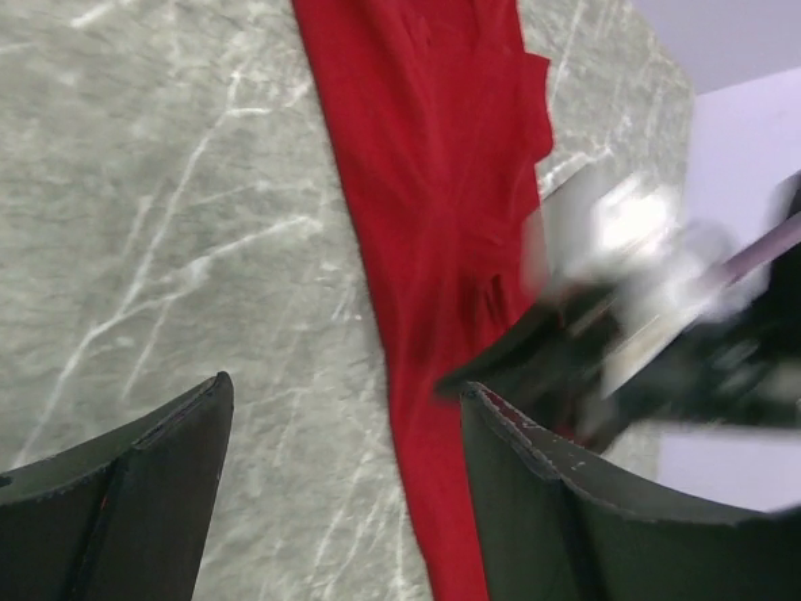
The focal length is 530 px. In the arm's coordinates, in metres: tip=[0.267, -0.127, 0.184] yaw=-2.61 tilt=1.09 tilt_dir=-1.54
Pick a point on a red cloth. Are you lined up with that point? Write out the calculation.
Red cloth: at (432, 91)
Where the gripper would land, going straight down: (134, 360)
Error right in the image ≈ 0.209 m
Error up in the image ≈ 0.201 m
Image right, in the arm's axes = (cos(yaw), sin(yaw)) = (cos(-2.61), sin(-2.61)) = (-0.862, -0.507)
Image up, in the arm's axes = (-sin(yaw), cos(yaw)) = (0.507, -0.862)
Move = error right × image right + error up × image up = 0.209 × (-0.862, -0.507) + 0.201 × (0.507, -0.862) = (-0.078, -0.279) m
Goal = tip + move = (0.267, -0.127) + (-0.078, -0.279) = (0.189, -0.406) m
Distance to move = √((-0.078)² + (-0.279)²) = 0.290 m
Lined up (within 0.02 m)? 0.290 ≥ 0.02, so no
